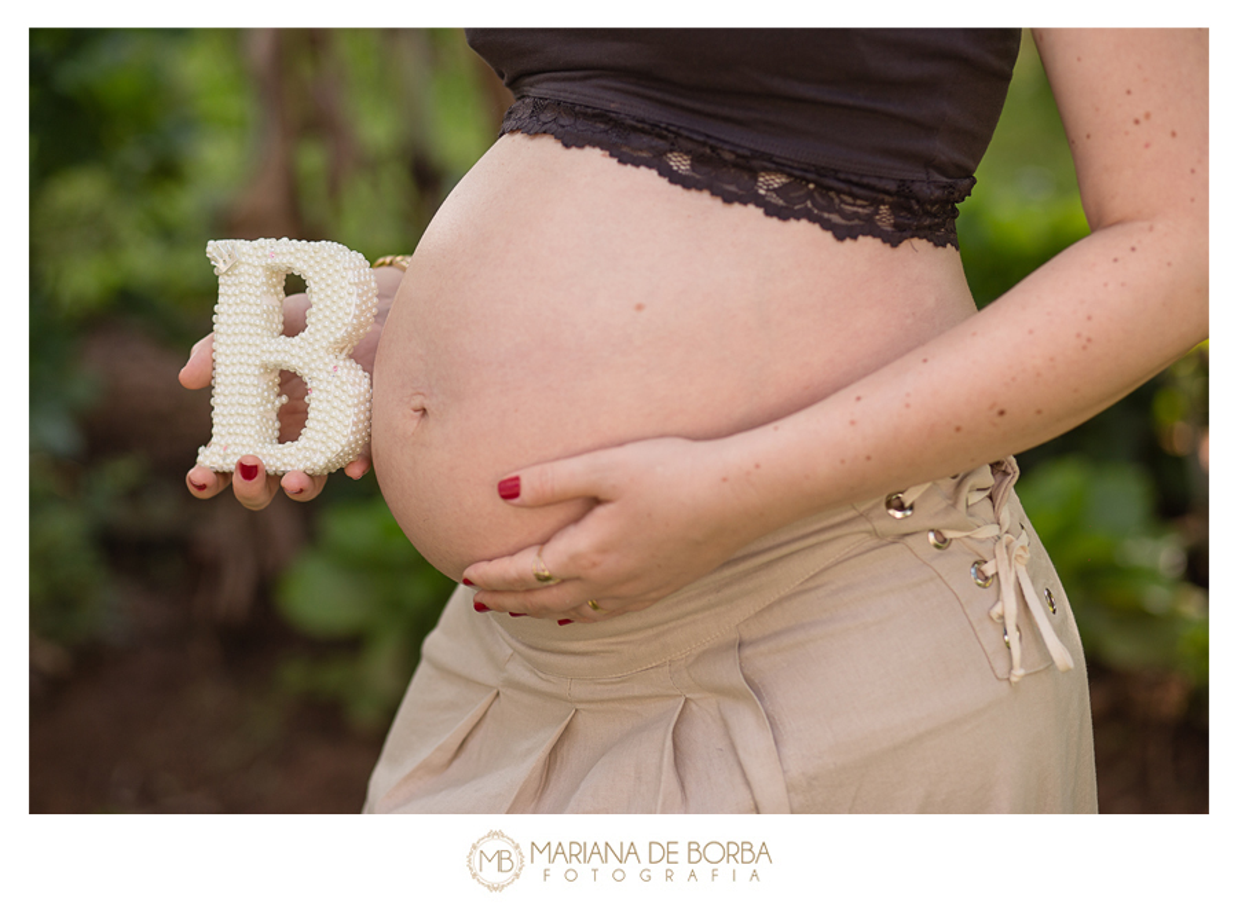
Not the length, the width: how wide is the beaded letter ornament?
A: 7.7 inches B: 16.0 inches C: 3.7 inches
-> C
Tell me how long the beaded letter ornament is, end to end.
A: 10.0 inches B: 5.9 inches
-> B
